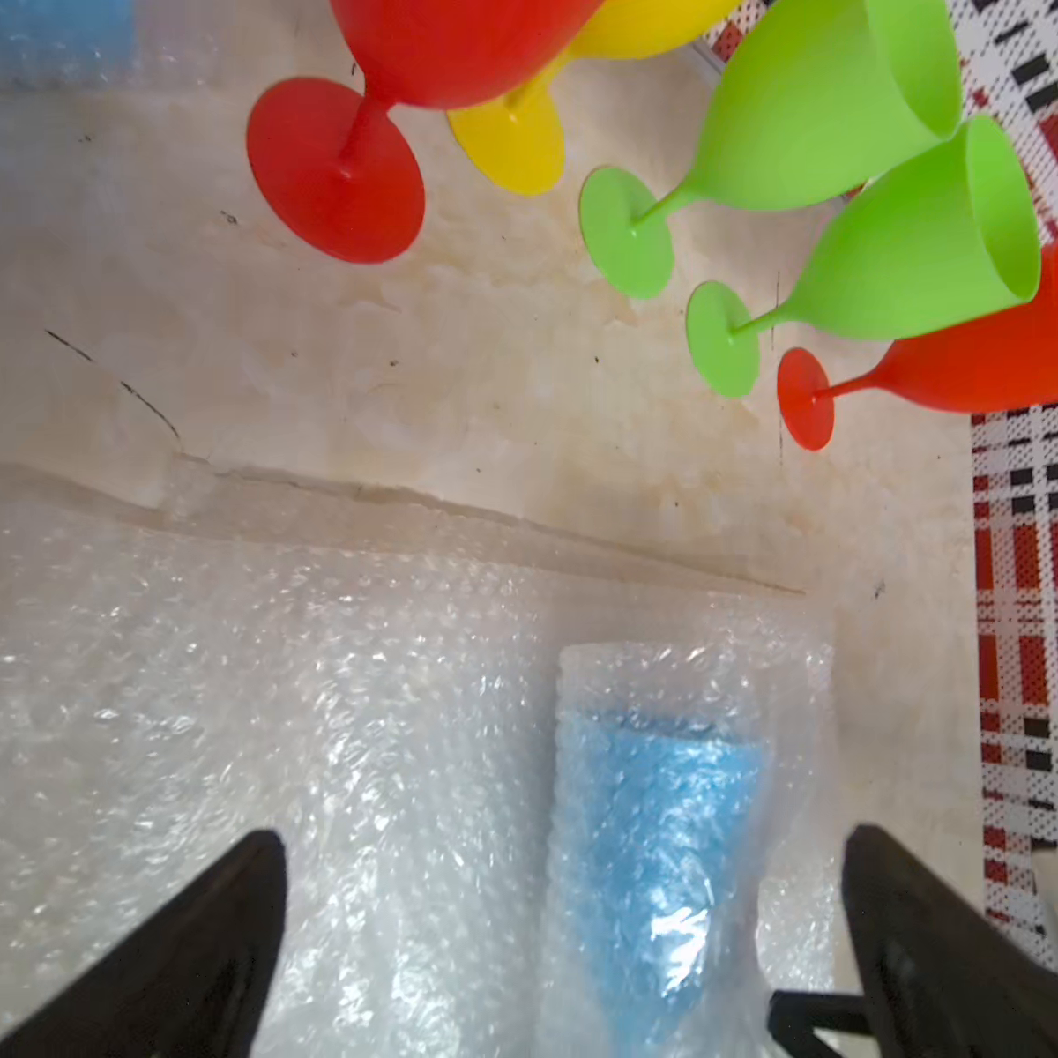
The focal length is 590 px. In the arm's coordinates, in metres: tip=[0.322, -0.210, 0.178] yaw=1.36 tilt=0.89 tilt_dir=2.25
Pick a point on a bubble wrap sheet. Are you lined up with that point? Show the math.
Bubble wrap sheet: pixel (190, 681)
Going straight down, the gripper lands at: (293, 734)
Offset right in the picture: about -0.035 m
Offset up in the picture: about 0.020 m
Picture right, in the arm's axes = (cos(yaw), sin(yaw)) = (cos(1.36), sin(1.36)) = (0.209, 0.978)
Picture up, in the arm's axes = (-sin(yaw), cos(yaw)) = (-0.978, 0.209)
Move = offset right * picture right + offset up * picture up = -0.035 * (0.209, 0.978) + 0.020 * (-0.978, 0.209) = (-0.027, -0.030) m
Goal = tip + move = (0.322, -0.210) + (-0.027, -0.030) = (0.295, -0.240) m
Distance to move = sqrt((-0.027)^2 + (-0.030)^2) = 0.040 m
Lined up (within 0.02 m)? 0.040 >= 0.02, so no
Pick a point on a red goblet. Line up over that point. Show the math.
Red goblet: pixel (443, 53)
Going straight down, the gripper lands at: (293, 734)
Offset right in the picture: about -0.003 m
Offset up in the picture: about 0.180 m
Picture right, in the arm's axes = (cos(yaw), sin(yaw)) = (cos(1.36), sin(1.36)) = (0.209, 0.978)
Picture up, in the arm's axes = (-sin(yaw), cos(yaw)) = (-0.978, 0.209)
Move = offset right * picture right + offset up * picture up = -0.003 * (0.209, 0.978) + 0.180 * (-0.978, 0.209) = (-0.177, 0.035) m
Goal = tip + move = (0.322, -0.210) + (-0.177, 0.035) = (0.145, -0.175) m
Distance to move = sqrt((-0.177)^2 + 0.035^2) = 0.180 m
Lined up to begin with (within 0.02 m)? 0.180 >= 0.02, so no
